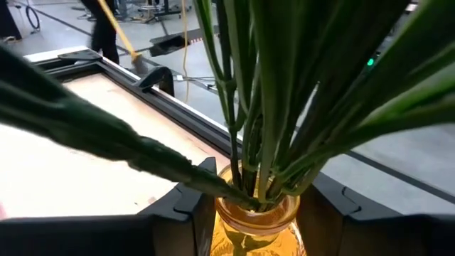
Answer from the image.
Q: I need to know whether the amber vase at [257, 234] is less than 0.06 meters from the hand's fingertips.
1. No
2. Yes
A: 2
